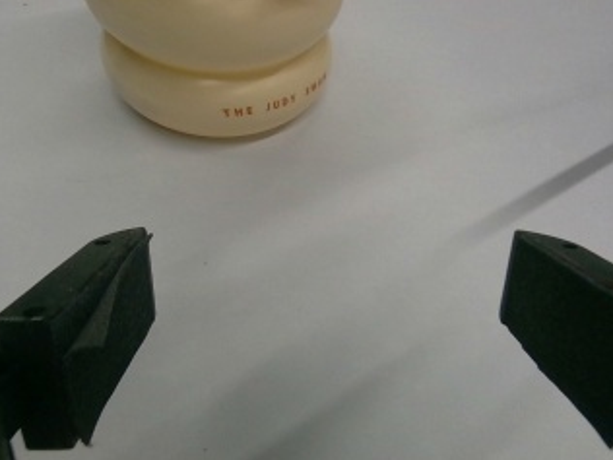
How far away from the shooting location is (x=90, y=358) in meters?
0.067

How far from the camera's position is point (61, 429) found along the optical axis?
0.063 meters

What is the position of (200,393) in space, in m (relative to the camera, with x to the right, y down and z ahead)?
(-0.032, 0.049, 0.124)

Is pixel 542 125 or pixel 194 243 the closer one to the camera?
pixel 194 243

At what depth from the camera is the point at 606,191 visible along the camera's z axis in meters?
0.198

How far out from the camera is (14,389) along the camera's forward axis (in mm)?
60

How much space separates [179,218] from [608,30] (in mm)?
309

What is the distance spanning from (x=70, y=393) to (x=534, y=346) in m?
0.086

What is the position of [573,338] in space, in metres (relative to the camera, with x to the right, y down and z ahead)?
(0.048, 0.020, 0.077)

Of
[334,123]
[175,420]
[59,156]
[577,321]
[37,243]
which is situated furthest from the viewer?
[334,123]

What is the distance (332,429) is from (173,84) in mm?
133

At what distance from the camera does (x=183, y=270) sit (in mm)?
146

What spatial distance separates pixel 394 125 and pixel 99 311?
0.169m

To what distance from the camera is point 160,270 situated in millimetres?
145

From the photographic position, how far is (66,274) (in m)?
0.072

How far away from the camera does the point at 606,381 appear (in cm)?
7.1

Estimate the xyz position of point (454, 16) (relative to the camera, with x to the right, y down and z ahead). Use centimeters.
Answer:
(9.5, -13.7, 27.4)

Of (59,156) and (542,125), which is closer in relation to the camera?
(59,156)

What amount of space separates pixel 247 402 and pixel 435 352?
64mm

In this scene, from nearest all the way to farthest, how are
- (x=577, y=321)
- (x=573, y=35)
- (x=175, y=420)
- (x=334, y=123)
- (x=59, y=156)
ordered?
(x=577, y=321) < (x=175, y=420) < (x=59, y=156) < (x=334, y=123) < (x=573, y=35)

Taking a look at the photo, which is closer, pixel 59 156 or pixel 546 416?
pixel 546 416

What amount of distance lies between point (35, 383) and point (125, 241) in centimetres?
3.3

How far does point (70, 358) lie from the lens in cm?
6.2
